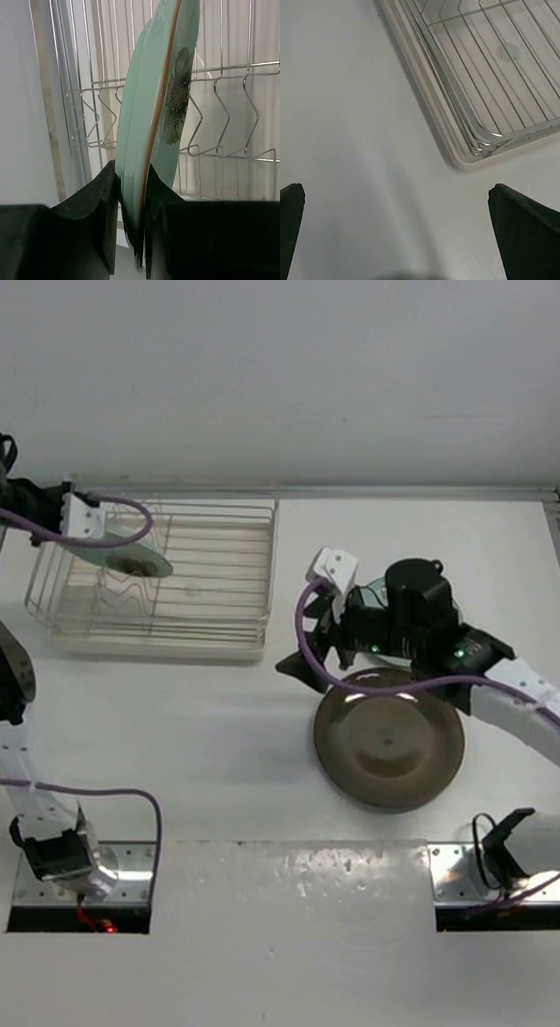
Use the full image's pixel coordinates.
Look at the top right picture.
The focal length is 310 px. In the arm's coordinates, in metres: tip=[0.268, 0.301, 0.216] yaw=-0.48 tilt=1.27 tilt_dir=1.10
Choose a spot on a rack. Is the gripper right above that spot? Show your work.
Rack: at (514, 56)
Where the gripper would land: (405, 245)
Error right in the picture ≈ 0.161 m
Error up in the picture ≈ 0.255 m
Picture right, in the arm's axes = (cos(yaw), sin(yaw)) = (cos(-0.48), sin(-0.48)) = (0.887, -0.462)
Picture up, in the arm's axes = (-sin(yaw), cos(yaw)) = (0.462, 0.887)
Move = error right × picture right + error up × picture up = 0.161 × (0.887, -0.462) + 0.255 × (0.462, 0.887) = (0.261, 0.152) m
New position = tip + move = (0.268, 0.301) + (0.261, 0.152) = (0.529, 0.453) m
Distance to move = √(0.261² + 0.152²) = 0.302 m
Lined up (within 0.02 m)? 0.302 ≥ 0.02, so no
